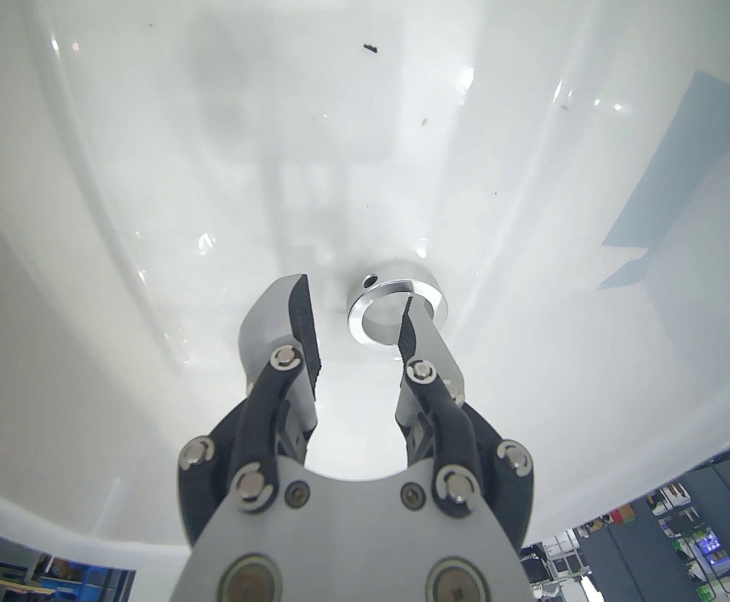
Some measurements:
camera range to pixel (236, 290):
133 millimetres.
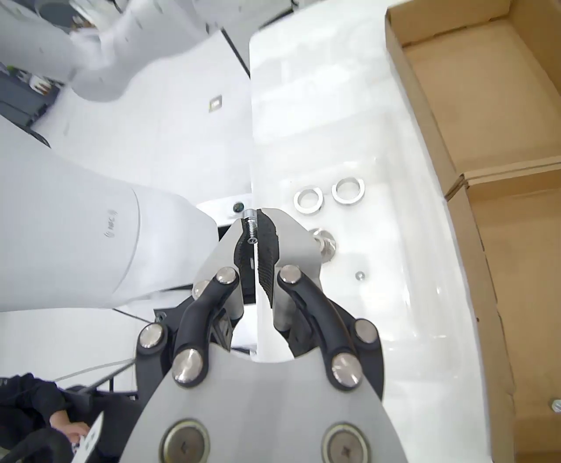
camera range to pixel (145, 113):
2155 millimetres.
